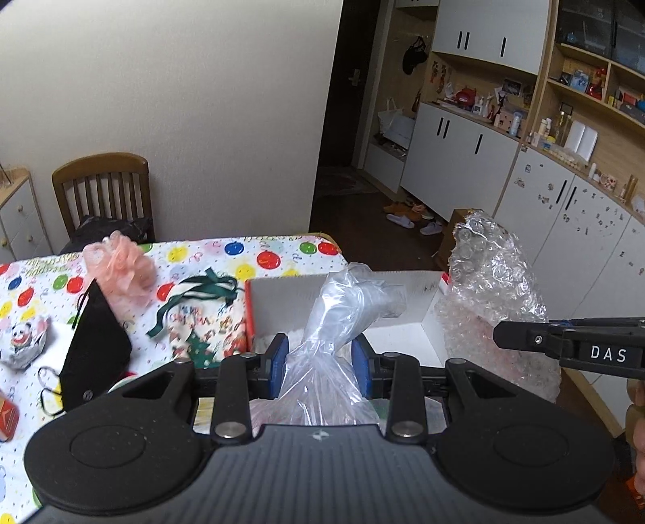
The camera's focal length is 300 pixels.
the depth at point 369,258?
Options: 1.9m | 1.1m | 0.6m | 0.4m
1.9m
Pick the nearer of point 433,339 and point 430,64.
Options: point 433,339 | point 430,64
point 433,339
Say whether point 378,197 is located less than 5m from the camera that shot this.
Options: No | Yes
Yes
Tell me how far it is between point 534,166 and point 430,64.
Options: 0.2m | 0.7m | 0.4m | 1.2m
1.2m
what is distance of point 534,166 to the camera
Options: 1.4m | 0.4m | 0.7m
1.4m
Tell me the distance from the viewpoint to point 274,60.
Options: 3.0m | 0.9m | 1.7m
0.9m
